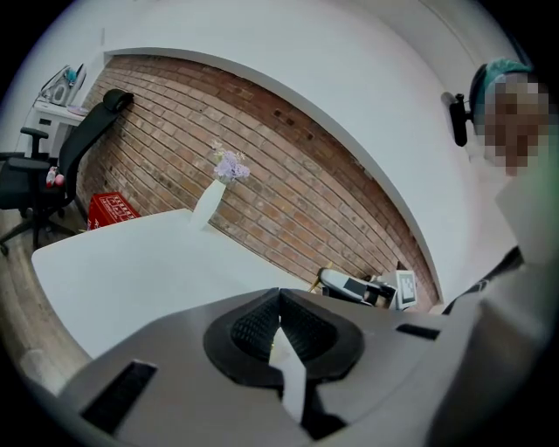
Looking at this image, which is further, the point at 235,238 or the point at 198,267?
the point at 235,238

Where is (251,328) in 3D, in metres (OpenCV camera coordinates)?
(-0.017, 0.069, 0.072)

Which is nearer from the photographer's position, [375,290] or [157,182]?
[375,290]

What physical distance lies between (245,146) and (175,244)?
19.83 inches

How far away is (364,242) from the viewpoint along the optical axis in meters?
0.716

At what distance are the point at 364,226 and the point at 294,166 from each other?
1.723ft

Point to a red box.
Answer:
(112,210)

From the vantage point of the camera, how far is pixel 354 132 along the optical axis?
44.2cm

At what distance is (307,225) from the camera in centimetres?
65.8

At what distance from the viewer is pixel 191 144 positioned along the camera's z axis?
1.730 ft

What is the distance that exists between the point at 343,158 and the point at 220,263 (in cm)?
73.7

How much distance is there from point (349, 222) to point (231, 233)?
63.3 centimetres

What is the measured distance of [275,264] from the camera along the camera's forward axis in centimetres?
68.9

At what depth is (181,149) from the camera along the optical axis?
0.527 meters

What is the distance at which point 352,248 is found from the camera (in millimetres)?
715

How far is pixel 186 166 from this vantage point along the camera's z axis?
548 mm

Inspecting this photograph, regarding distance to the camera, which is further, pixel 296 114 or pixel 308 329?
pixel 296 114

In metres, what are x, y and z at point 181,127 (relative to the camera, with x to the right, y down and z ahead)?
(-0.502, -0.498, 0.502)

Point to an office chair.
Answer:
(83,144)
